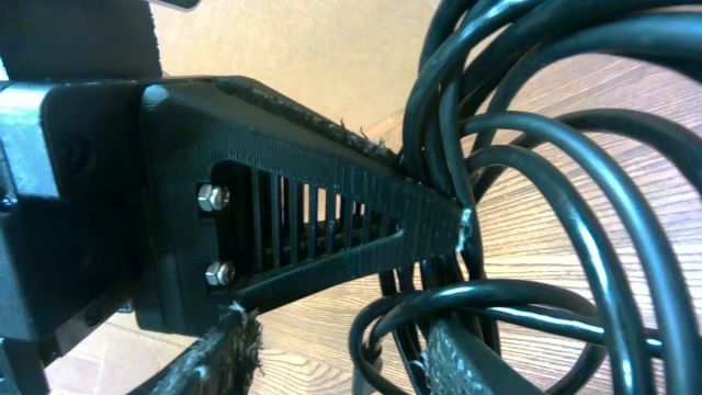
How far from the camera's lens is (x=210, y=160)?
7.8cm

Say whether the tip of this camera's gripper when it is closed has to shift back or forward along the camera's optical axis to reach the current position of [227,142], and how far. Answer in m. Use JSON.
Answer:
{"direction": "back", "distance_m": 0.018}

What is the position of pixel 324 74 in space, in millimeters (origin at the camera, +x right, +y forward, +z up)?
(-52, 773, 264)

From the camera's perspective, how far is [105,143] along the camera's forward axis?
0.222 feet

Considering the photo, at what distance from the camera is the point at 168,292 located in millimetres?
89

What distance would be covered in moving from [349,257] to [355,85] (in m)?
0.726

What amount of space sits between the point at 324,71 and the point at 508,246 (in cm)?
53.6

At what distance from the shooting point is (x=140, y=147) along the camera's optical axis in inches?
2.98

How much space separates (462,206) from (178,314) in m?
0.078

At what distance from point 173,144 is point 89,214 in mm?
23

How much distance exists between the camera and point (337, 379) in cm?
52.5

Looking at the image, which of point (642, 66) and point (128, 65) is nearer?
point (128, 65)

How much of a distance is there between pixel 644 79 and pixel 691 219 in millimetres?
176

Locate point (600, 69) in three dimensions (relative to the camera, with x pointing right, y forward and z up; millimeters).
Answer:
(310, 433, 154)

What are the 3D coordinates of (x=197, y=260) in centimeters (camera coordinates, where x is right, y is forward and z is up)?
(-3.6, 8.6, -1.6)

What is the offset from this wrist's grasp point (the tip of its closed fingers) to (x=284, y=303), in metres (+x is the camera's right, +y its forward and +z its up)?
(-0.017, 0.001, 0.006)

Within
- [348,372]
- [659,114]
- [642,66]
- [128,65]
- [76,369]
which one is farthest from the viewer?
[76,369]

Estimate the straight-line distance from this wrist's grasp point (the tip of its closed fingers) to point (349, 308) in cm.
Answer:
51.2

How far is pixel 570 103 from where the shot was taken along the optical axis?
44.2 centimetres

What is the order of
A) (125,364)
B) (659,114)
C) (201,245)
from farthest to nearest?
(125,364)
(659,114)
(201,245)

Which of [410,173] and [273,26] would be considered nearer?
[410,173]

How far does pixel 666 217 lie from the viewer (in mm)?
307

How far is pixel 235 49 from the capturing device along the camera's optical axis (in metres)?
0.794

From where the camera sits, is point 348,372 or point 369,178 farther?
point 348,372

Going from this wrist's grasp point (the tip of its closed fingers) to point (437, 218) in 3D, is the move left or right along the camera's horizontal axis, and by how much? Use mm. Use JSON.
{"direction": "right", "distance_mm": 23}

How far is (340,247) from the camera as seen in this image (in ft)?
0.314

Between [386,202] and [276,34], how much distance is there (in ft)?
2.394
